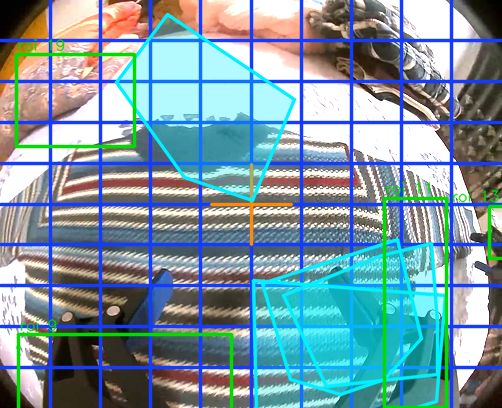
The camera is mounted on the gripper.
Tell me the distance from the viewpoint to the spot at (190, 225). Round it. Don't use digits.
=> Eighteen centimetres
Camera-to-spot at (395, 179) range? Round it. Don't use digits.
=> Twenty-three centimetres
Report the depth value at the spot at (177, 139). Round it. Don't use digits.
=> Twenty-two centimetres
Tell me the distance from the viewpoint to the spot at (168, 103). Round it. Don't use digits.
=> Twenty-seven centimetres
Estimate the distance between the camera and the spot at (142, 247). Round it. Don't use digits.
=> Seventeen centimetres
